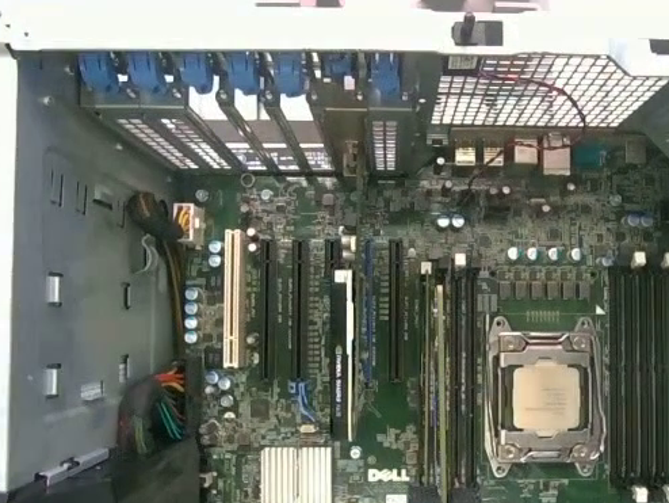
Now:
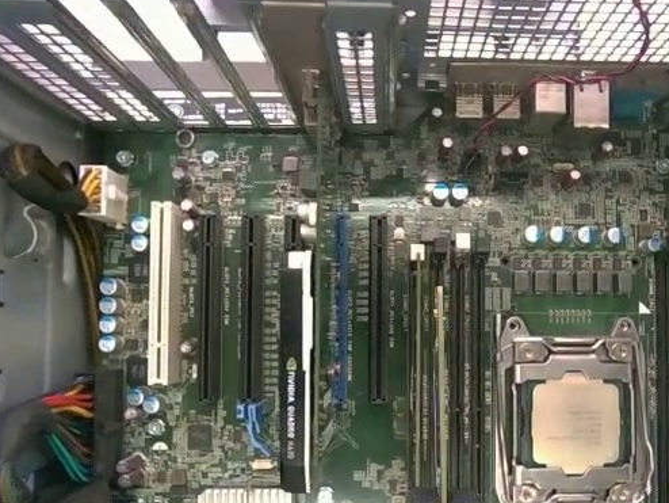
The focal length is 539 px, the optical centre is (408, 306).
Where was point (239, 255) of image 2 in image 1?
[289, 270]
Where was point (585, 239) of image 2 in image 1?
[554, 257]
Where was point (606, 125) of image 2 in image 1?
[567, 172]
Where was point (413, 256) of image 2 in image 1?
[423, 271]
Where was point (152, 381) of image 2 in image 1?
[226, 365]
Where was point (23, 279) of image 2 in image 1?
[137, 289]
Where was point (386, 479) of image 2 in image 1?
[402, 440]
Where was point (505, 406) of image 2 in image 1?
[493, 384]
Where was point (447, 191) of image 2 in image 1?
[448, 221]
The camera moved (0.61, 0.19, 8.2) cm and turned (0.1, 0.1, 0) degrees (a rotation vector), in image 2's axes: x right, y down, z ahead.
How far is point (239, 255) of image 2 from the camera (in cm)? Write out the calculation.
In image 1: (289, 270)
Lens distortion: small
Without the rotation = (289, 270) rotated by (-0.1, -0.1, 0) degrees = (288, 271)
Disparity in x = 288 − 239 = 49 px
Pixels from centre = 288 − 408 = -120 px
Depth = (focal length × move right − pixels from centre × move ahead) / disparity = (539 × 0.61 − (-120) × 8.2) / 49 = (328.79 − (-984)) / 49 = 1312.79 / 49 = 26.8 cm
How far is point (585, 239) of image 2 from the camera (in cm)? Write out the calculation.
In image 1: (554, 257)
Lens distortion: small
Without the rotation = (554, 257) rotated by (-0.1, -0.1, 0) degrees = (553, 258)
Disparity in x = 553 − 585 = -32 px
Pixels from centre = 553 − 408 = 145 px
Depth = (focal length × move right − pixels from centre × move ahead) / disparity = (539 × 0.61 − 145 × 8.2) / (-32) = (328.79 − 1189) / (-32) = -860.21 / (-32) = 26.9 cm
